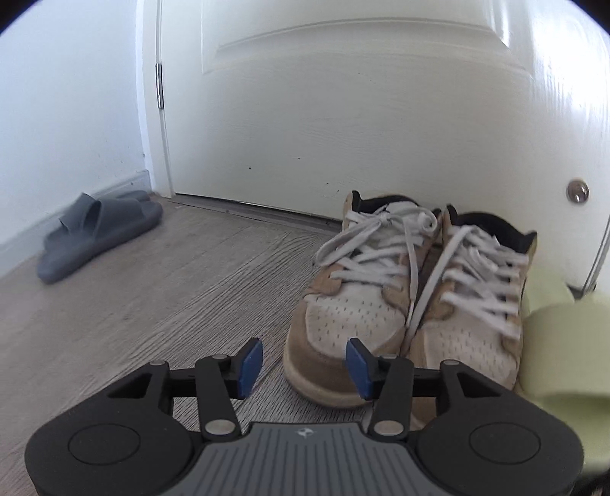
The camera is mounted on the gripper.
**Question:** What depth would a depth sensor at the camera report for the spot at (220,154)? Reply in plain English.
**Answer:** The spot at (220,154) sits about 46.8 cm away.

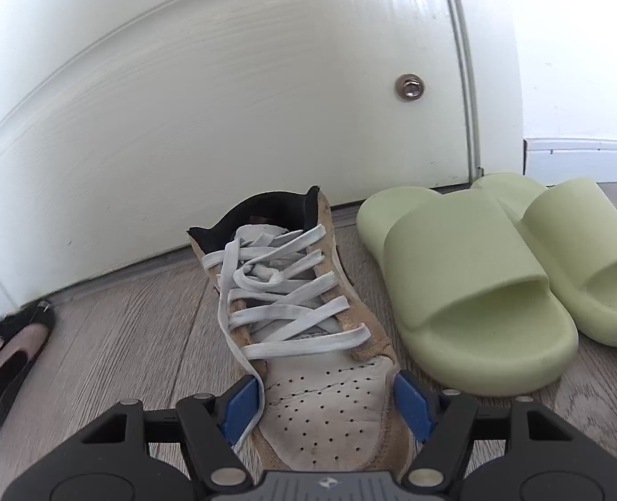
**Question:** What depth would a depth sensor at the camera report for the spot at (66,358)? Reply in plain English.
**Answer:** The spot at (66,358) sits about 30.7 cm away.

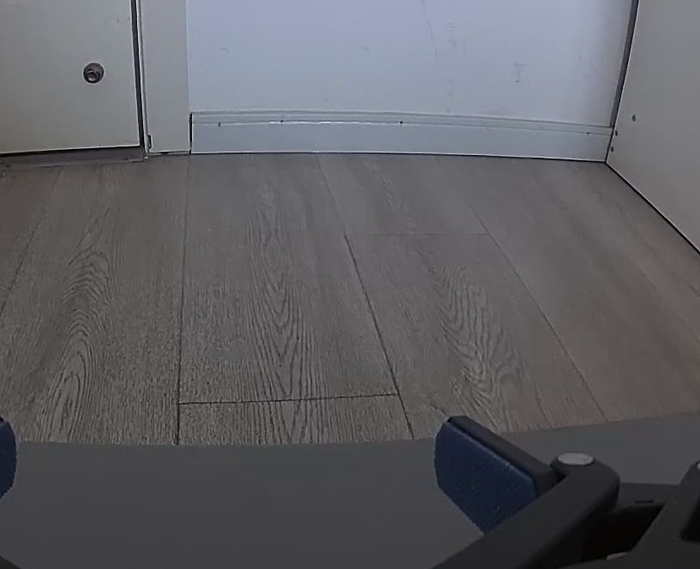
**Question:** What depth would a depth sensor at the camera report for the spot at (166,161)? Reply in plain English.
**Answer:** The spot at (166,161) sits about 91.7 cm away.

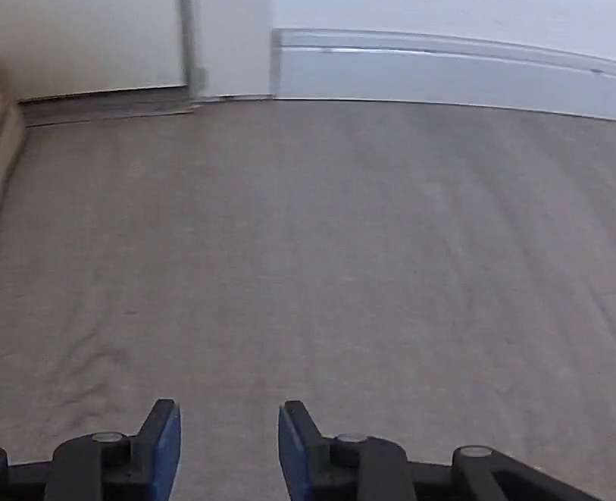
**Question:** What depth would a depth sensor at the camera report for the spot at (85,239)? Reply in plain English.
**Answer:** The spot at (85,239) sits about 34.1 cm away.

